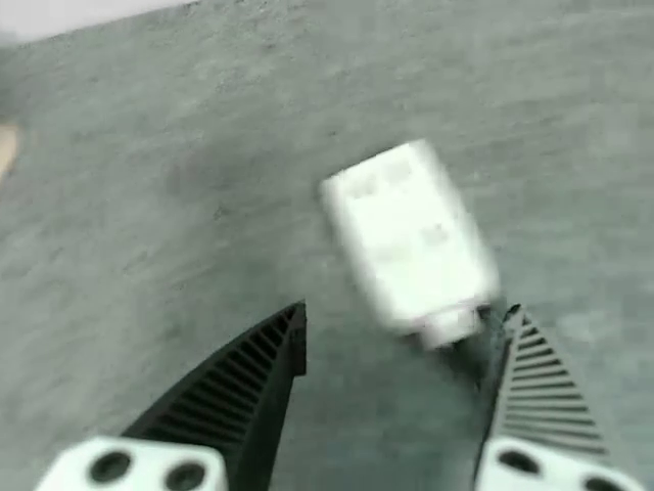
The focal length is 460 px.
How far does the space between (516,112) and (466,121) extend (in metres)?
0.014

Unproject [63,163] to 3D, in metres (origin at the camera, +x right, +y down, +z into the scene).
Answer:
(-0.109, -0.035, 0.193)

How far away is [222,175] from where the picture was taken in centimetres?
16.1

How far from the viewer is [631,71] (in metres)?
0.124

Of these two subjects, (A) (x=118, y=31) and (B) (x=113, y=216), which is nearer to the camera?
(B) (x=113, y=216)

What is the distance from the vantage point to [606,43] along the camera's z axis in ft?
0.422

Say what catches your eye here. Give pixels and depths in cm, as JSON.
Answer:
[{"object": "white socket block", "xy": [409, 234], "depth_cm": 12.7}]

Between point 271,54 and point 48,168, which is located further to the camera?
point 48,168

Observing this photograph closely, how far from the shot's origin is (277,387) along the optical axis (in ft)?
0.345

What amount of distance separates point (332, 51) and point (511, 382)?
0.408 feet

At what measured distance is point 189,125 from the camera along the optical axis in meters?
0.176

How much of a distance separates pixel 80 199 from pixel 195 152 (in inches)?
2.08

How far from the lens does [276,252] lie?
0.142 m

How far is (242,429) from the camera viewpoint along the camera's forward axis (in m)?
0.086

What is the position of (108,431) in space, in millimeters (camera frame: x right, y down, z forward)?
(-66, 56, 140)

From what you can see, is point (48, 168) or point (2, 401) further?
point (48, 168)

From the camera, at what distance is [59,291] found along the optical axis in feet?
0.550

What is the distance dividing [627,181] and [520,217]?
2.6cm
